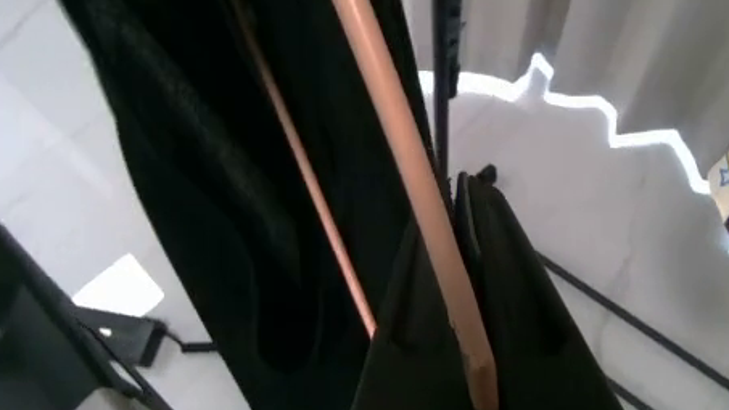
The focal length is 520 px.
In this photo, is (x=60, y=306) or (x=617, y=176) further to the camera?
(x=617, y=176)

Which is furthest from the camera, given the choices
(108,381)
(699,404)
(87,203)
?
(87,203)

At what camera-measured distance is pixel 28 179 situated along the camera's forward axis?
151.8cm

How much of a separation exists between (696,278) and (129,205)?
138.4 cm

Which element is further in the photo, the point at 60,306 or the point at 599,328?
the point at 599,328

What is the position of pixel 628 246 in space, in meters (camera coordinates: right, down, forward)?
(0.610, 0.096, 1.151)

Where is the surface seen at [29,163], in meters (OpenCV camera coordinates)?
(-0.936, -0.118, 1.539)

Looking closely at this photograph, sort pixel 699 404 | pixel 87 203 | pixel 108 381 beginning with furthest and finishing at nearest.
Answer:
pixel 87 203 → pixel 699 404 → pixel 108 381

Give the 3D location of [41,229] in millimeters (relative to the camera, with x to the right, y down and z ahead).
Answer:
(-849, 64, 1442)

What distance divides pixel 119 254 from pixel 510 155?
3.321 feet

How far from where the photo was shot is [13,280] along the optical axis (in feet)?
1.342

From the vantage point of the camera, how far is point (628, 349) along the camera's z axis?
1072 millimetres

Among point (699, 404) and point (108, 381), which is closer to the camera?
point (108, 381)

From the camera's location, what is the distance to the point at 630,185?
3.881ft

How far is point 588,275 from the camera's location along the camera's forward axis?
115.2 cm

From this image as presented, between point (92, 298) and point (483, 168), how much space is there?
1.015m

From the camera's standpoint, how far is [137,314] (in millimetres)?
1275

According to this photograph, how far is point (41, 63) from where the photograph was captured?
1675 mm

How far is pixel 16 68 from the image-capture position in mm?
1695

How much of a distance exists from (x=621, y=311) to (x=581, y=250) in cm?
16.2

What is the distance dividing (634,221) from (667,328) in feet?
0.820

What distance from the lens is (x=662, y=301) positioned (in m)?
1.091

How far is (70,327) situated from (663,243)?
1160 mm
